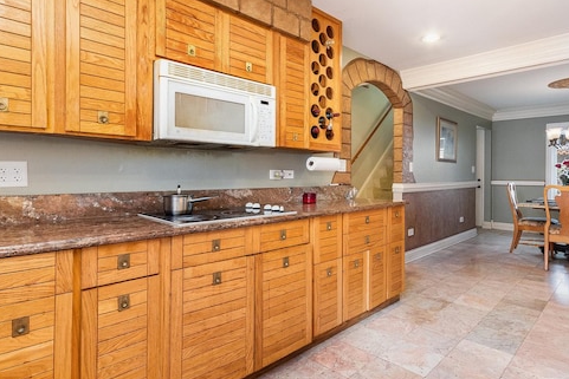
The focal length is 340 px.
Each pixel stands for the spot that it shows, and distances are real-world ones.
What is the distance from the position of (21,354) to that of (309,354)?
1519 mm

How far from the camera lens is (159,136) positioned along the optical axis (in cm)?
180

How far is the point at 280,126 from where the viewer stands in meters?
2.39

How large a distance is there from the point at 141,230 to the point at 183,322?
0.48m

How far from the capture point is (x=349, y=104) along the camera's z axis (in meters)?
3.34

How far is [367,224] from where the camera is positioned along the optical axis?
8.74 feet

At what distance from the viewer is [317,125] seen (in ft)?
8.82

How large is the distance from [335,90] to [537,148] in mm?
5497

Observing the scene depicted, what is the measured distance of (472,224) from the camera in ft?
19.6

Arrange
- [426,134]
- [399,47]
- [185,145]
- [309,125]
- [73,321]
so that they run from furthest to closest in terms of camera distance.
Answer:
[426,134] → [399,47] → [309,125] → [185,145] → [73,321]

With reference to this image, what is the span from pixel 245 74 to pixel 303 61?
59 cm

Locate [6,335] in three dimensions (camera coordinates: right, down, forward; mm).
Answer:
(-919, 481, 1237)

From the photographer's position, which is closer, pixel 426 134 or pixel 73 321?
pixel 73 321

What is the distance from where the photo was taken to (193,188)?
7.55ft

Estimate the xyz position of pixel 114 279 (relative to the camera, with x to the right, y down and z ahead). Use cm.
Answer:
(-67, 35, 144)

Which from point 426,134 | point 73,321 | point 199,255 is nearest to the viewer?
point 73,321

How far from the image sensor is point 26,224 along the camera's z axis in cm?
167

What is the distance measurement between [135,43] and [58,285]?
1.16 metres

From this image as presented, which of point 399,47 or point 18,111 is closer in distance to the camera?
point 18,111

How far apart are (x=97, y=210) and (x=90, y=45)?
2.78 feet

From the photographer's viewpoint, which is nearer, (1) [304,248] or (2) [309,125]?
(1) [304,248]

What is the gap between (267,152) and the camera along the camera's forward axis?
2727 millimetres

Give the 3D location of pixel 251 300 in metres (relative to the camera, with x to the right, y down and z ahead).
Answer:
(-0.17, 0.59, 1.90)
